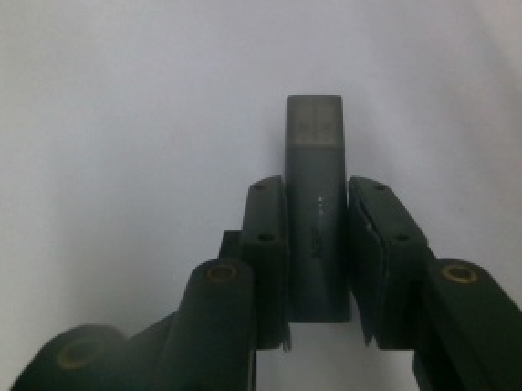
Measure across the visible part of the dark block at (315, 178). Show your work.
True size ~ 5.1 cm
Opposite edges: (313, 95), (319, 321)
Apparent size = sqrt((319 - 313)**2 + (321 - 95)**2) = 226 px
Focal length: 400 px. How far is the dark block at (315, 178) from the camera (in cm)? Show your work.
Distance from the camera = focal length * true size / apparent size = 400 * 5.1 / 226 = 9.0 cm
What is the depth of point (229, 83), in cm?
14.5
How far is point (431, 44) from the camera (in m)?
0.143
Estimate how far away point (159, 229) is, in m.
0.132
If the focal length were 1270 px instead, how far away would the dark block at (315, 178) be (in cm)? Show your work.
Distance from the camera = focal length * true size / apparent size = 1270 * 5.1 / 226 = 28.7 cm
